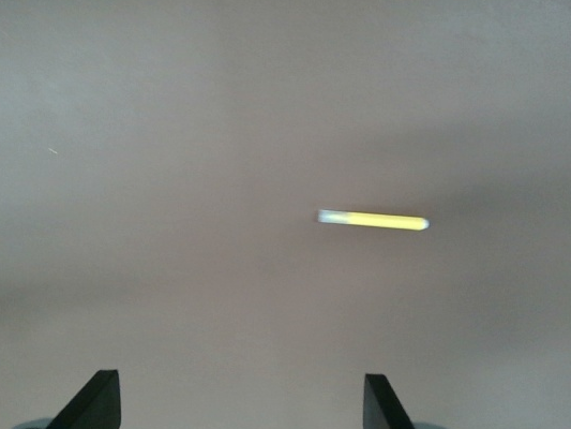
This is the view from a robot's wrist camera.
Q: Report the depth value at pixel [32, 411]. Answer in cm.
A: Roughly 57.6cm
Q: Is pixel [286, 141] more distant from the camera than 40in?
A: No
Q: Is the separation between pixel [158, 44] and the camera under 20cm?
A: No
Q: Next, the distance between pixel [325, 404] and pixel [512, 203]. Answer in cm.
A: Roughly 37.2cm
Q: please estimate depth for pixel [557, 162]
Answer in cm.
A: Roughly 50.6cm
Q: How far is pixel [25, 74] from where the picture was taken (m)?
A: Roughly 0.457m
